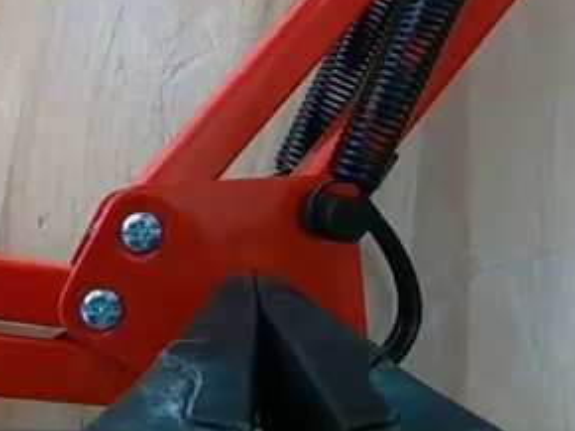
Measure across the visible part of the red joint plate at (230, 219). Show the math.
Actual size ≈ 4.7 cm
Edge pixels: (67, 289), (345, 244)
Size in pixels = √((345 − 67)² + (289 − 244)²) = 282 px
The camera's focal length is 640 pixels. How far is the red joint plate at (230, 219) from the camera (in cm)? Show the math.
Distance from the camera = focal length × actual size ÷ size in pixels = 640 × 4.7 ÷ 282 = 10.7 cm
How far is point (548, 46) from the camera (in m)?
0.150
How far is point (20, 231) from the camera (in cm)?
13.3
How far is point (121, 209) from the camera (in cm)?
10.4
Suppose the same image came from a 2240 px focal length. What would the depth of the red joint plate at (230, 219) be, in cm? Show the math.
Distance from the camera = focal length × actual size ÷ size in pixels = 2240 × 4.7 ÷ 282 = 37.3 cm
